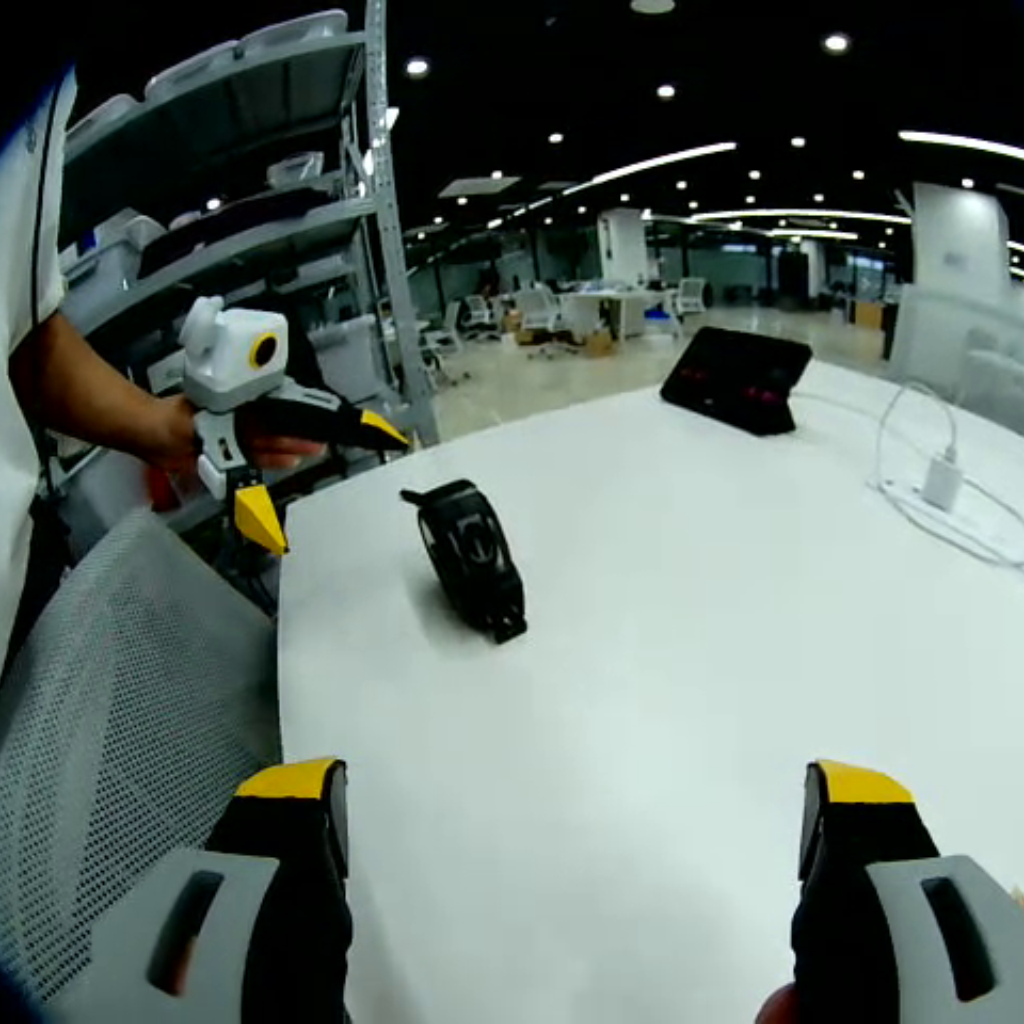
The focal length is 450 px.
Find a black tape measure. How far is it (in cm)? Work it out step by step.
Location: (457, 523)
Endpoints: (441, 488), (509, 639)
Size in pixels = √((509 - 441)² + (639 - 488)²) = 166 px
Real size ≈ 10.9 cm
Depth = focal length · real size / size in pixels = 450 · 10.9 / 166 = 29.5 cm
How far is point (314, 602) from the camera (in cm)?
33.9
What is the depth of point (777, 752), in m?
0.199
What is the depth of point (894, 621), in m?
0.257
